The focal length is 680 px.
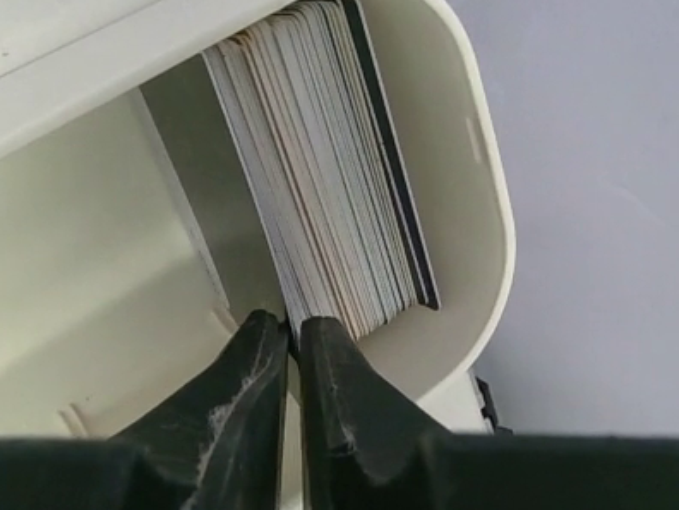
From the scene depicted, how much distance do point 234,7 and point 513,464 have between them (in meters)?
0.12

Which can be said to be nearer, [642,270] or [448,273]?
[448,273]

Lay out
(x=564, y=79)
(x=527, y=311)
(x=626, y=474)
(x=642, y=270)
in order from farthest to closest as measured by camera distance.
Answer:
(x=527, y=311), (x=642, y=270), (x=564, y=79), (x=626, y=474)

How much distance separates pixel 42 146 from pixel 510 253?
0.412ft

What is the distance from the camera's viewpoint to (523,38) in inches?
9.13

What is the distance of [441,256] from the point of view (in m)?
0.18

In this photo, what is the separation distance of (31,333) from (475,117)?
134mm

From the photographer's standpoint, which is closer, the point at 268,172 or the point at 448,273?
the point at 268,172

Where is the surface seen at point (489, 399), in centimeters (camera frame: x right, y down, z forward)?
(7.5, 7.2, 34.3)

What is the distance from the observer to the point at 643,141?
0.22 meters

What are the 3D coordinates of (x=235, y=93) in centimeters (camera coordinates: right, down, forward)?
(-2.2, -3.4, 14.0)

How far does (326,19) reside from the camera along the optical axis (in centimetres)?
14.9

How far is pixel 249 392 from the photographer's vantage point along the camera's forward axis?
94mm

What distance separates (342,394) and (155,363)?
5.23 inches

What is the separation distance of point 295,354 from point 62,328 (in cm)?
10.3

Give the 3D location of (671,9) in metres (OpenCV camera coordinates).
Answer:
(0.095, -0.070, 0.194)

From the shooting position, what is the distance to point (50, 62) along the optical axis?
155 mm

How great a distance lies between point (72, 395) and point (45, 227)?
0.05 m

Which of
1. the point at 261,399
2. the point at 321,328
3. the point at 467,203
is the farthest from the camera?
the point at 467,203

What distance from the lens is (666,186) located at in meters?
0.23

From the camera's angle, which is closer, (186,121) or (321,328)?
(321,328)

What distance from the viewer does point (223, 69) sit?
0.14m

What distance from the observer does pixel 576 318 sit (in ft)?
0.95
